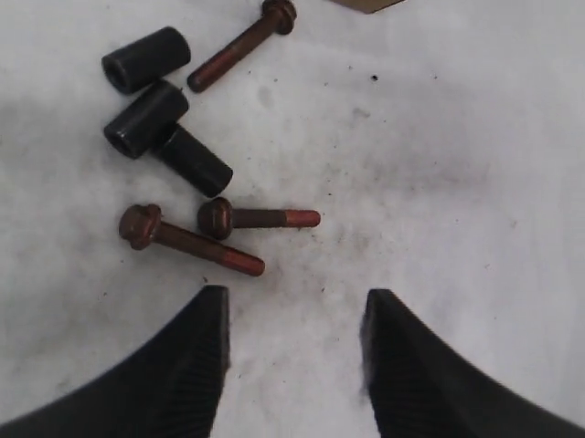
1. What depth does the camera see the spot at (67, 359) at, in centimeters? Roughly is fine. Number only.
18
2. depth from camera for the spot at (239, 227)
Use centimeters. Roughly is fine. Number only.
22
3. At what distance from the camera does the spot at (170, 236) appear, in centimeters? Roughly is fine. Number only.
19
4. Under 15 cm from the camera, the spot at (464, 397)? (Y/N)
Y
